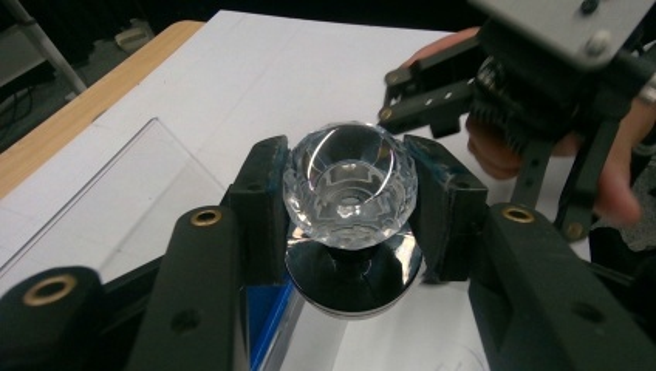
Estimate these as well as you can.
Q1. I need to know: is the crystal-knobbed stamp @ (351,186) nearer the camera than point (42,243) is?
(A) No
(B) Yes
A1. B

